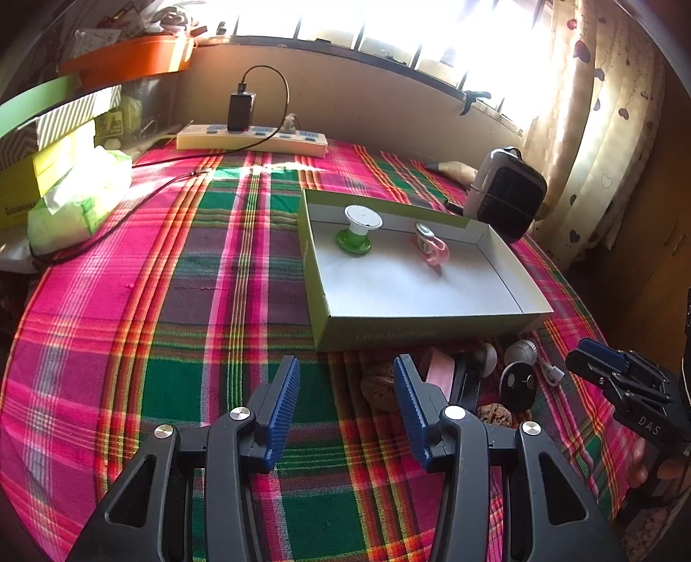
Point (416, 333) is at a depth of 17 cm.
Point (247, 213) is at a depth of 24 cm.
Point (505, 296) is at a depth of 27 cm.
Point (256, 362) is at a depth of 15 cm.
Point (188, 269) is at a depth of 18 cm.
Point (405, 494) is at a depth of 11 cm.
